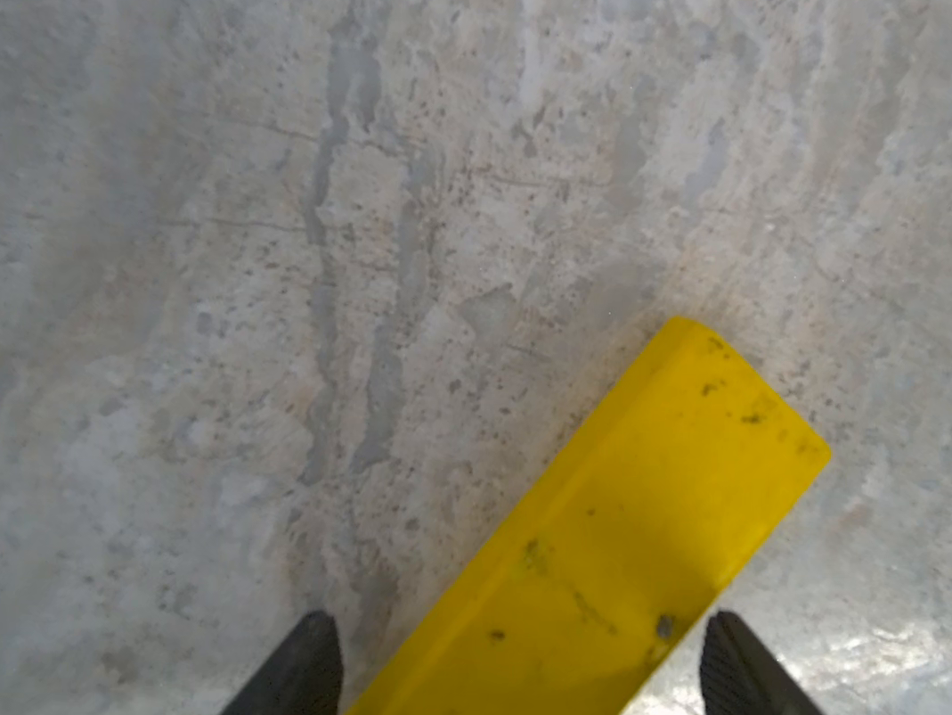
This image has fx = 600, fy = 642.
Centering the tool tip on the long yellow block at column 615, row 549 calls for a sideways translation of 0.013 m to the right.
